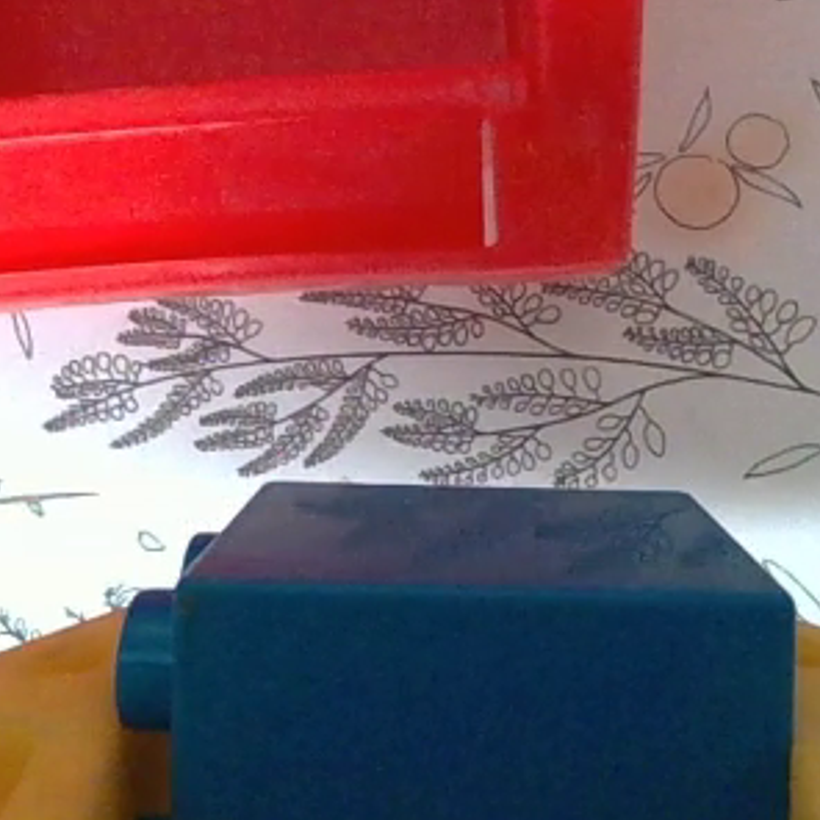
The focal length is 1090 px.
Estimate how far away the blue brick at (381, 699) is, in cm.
7.1
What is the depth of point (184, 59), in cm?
15.7
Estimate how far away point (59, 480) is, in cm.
15.5
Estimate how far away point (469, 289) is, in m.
0.153
